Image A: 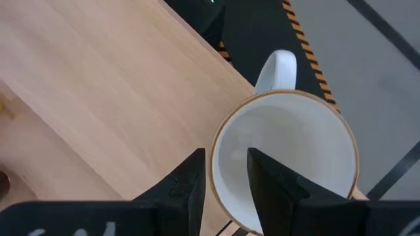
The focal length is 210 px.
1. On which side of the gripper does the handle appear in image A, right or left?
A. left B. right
B
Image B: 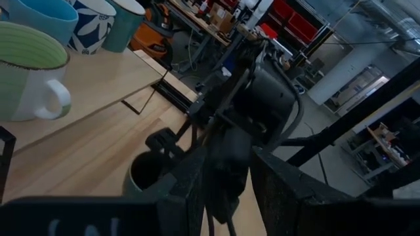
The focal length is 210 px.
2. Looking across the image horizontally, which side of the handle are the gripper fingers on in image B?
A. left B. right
B
